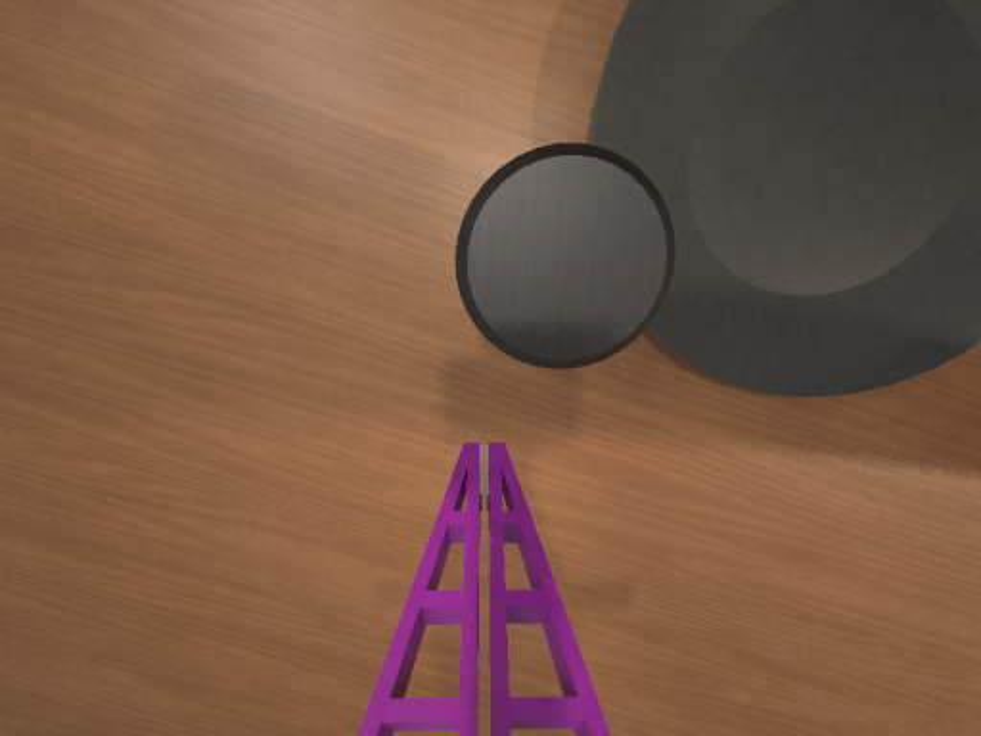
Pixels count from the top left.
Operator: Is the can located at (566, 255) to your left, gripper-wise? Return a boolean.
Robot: False
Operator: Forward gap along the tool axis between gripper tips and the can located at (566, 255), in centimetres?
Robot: ~3.5 centimetres.
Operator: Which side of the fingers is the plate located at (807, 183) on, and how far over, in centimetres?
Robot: Right by 17.3 centimetres.
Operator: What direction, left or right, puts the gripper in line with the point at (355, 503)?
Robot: Left.
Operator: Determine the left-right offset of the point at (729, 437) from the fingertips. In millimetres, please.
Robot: Right by 156 millimetres.
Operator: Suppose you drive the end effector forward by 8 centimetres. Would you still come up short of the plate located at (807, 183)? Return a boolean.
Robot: True
